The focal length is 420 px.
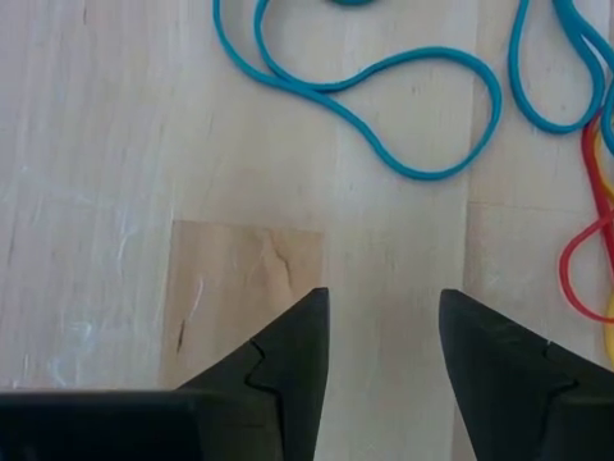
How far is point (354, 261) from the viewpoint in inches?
4.82

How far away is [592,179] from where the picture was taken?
0.408 feet

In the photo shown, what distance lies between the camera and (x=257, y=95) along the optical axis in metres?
0.123

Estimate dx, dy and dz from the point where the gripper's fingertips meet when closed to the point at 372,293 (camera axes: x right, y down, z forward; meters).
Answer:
(-0.002, -0.001, 0.014)

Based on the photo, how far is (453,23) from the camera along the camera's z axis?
0.413 feet

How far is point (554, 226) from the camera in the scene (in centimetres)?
12.4

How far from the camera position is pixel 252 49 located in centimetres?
12.4

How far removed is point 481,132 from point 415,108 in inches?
0.88

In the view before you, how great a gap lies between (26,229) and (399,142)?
0.354ft

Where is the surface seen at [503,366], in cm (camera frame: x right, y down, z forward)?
(3.4, 2.4, 6.8)

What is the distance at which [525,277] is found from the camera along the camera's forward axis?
123mm

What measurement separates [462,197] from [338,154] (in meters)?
0.040

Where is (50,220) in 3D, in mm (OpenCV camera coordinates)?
(-70, -3, 121)

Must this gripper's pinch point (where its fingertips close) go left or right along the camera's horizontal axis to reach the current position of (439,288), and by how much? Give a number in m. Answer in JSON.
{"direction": "right", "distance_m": 0.019}

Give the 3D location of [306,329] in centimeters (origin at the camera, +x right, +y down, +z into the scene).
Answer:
(0.0, 1.9, 8.0)

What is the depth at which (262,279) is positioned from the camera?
4.78 inches

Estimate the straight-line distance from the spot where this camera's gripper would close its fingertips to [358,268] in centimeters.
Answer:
1.8

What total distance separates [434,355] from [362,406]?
0.086 feet

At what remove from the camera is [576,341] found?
0.123 metres

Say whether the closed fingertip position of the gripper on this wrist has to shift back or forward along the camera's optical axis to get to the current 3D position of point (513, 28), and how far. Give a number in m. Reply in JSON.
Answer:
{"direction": "forward", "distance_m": 0.018}

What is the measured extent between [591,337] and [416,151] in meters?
0.082

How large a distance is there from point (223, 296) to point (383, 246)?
4.9cm
